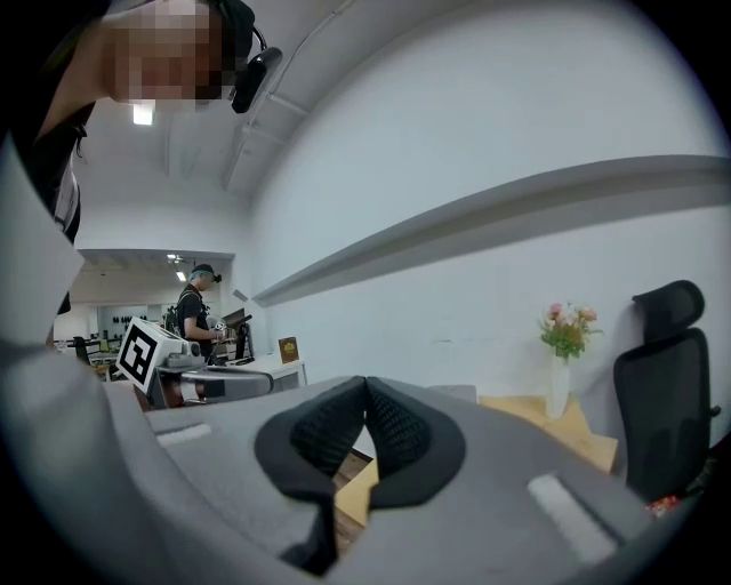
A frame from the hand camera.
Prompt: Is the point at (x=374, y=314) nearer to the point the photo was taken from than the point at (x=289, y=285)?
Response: yes

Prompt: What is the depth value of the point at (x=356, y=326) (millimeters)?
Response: 1046 mm

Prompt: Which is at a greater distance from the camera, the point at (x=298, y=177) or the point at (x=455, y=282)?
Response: the point at (x=298, y=177)

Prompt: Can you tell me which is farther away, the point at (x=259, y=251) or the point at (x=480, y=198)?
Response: the point at (x=259, y=251)

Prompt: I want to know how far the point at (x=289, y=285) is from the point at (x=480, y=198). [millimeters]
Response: 1599 mm

